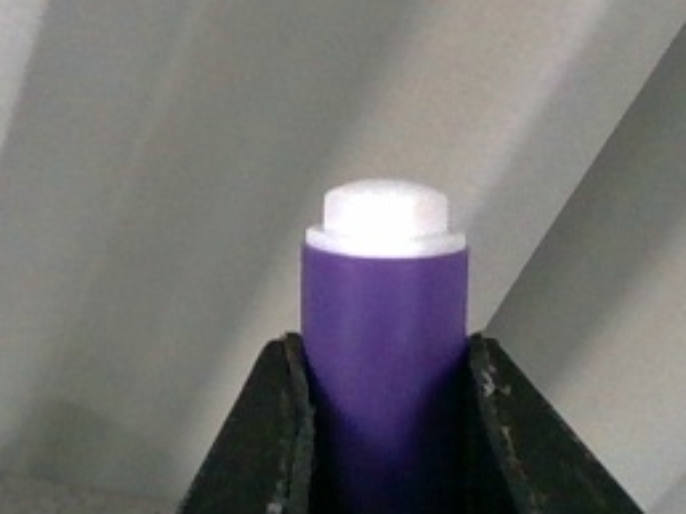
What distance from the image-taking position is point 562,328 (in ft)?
1.514

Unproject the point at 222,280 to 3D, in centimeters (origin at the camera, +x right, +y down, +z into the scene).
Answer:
(-4.9, 0.9, 42.5)

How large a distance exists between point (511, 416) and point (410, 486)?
0.011 m

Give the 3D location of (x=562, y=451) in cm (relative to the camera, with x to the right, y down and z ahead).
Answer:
(1.7, 1.5, 8.5)

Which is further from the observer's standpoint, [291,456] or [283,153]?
[283,153]

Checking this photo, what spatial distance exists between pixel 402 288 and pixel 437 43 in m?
0.272

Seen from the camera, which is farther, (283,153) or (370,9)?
(283,153)

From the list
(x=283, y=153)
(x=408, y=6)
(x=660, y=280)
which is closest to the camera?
(x=408, y=6)

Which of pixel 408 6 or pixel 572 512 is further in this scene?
pixel 408 6

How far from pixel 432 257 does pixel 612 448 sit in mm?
402

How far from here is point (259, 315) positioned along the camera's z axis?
0.427m

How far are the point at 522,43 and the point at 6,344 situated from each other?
0.215 m

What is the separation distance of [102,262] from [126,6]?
0.115 m

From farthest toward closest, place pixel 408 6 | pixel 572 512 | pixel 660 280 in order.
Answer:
pixel 660 280
pixel 408 6
pixel 572 512

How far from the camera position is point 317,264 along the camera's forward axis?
0.301ft

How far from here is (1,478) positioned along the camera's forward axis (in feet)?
1.367

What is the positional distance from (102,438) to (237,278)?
0.333 ft

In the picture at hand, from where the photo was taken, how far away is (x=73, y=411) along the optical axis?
0.447 m

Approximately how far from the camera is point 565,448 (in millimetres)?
86

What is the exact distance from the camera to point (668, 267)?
1.413 feet

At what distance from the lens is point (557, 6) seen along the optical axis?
321 millimetres

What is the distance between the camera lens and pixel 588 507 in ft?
0.258

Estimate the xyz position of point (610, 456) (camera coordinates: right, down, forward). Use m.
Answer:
(0.113, 0.084, 0.470)
